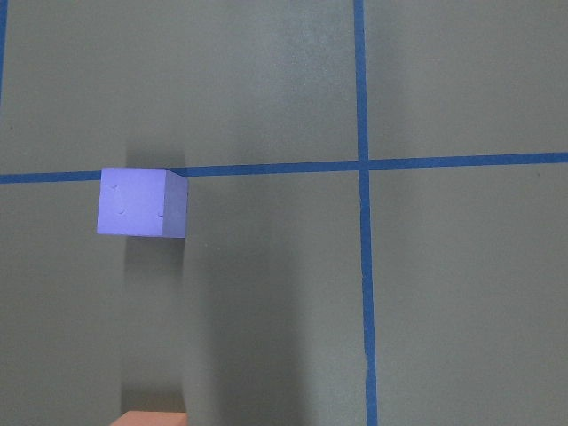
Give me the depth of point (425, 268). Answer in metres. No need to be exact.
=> 0.39 metres
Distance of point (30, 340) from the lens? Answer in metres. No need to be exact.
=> 0.42 metres
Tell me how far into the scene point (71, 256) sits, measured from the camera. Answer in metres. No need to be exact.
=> 0.43 metres
